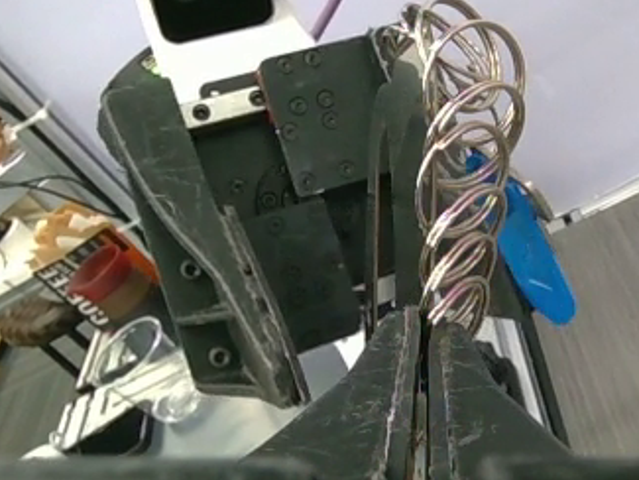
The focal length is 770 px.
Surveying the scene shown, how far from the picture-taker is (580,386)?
581mm

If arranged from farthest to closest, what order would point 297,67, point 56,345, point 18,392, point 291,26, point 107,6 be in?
point 18,392 > point 56,345 > point 107,6 > point 291,26 > point 297,67

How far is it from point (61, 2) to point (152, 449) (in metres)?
0.457

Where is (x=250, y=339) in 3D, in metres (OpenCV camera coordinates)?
(-0.017, 0.025, 0.201)

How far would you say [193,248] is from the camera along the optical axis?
8.72 inches

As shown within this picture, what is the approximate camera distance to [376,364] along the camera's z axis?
11.4 centimetres

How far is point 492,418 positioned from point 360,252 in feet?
0.600

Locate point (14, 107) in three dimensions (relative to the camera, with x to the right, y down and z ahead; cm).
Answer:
(-26.0, -11.5, 71.2)

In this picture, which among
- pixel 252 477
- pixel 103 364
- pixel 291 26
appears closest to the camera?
pixel 252 477

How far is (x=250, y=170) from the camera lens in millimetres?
274

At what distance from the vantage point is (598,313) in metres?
0.620

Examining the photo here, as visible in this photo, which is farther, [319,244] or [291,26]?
[291,26]

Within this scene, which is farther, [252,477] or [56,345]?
[56,345]

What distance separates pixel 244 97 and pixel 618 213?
51.2cm

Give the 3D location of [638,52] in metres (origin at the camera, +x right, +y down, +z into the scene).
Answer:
(0.296, -0.176, 0.683)

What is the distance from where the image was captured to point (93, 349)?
1.084 metres

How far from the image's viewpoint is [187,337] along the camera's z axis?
254 mm

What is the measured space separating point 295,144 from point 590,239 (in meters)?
0.492

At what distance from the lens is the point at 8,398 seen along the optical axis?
2880 millimetres

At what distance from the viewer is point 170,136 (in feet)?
0.805

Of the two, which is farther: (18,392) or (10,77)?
(18,392)

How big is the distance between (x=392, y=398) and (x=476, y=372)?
16 millimetres

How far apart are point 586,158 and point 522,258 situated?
1.967 feet
